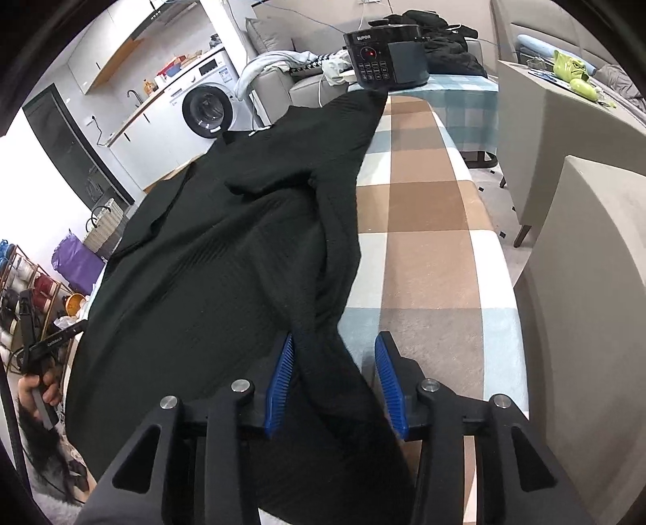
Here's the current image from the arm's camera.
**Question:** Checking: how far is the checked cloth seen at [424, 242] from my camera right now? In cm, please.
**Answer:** 17.4

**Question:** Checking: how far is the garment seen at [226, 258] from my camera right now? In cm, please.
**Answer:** 22.2

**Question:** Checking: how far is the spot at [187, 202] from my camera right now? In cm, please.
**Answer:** 34.2

